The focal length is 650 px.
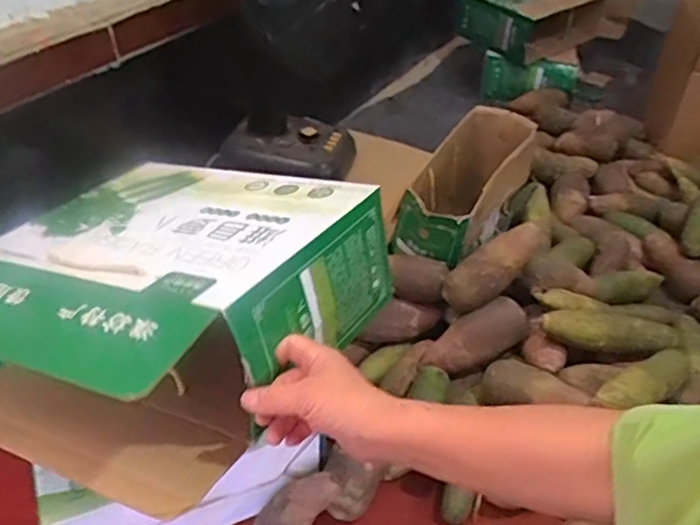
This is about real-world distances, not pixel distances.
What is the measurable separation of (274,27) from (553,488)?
2.841 ft

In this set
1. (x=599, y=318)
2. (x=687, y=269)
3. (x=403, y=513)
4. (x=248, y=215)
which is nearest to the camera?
(x=248, y=215)

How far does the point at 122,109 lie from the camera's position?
4.298 ft

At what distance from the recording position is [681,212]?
1408 mm

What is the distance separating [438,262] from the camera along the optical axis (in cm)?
105.0

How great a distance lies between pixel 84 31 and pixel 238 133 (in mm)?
375

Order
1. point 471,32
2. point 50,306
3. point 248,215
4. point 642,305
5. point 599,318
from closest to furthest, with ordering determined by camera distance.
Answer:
point 50,306
point 248,215
point 599,318
point 642,305
point 471,32

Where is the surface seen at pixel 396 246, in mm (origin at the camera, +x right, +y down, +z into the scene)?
(78, -27, 1102)

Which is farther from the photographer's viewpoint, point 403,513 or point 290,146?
point 290,146

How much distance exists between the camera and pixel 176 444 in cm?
56.9

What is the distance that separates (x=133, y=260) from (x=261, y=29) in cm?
60.5

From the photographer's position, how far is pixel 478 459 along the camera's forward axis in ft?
1.48

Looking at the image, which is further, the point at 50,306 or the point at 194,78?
the point at 194,78

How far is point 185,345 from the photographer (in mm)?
477

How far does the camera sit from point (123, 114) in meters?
1.31

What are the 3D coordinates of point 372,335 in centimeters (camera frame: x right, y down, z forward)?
(3.7, 12.1, 107.4)

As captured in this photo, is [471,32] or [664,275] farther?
[471,32]

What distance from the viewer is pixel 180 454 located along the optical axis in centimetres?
55.8

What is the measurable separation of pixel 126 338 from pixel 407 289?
61.6cm

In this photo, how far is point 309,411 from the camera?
0.49 m

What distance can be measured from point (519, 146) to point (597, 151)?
1.372 ft

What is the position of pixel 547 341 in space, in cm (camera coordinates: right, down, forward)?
(29.2, 11.7, 95.7)

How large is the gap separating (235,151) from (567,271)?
2.148 ft
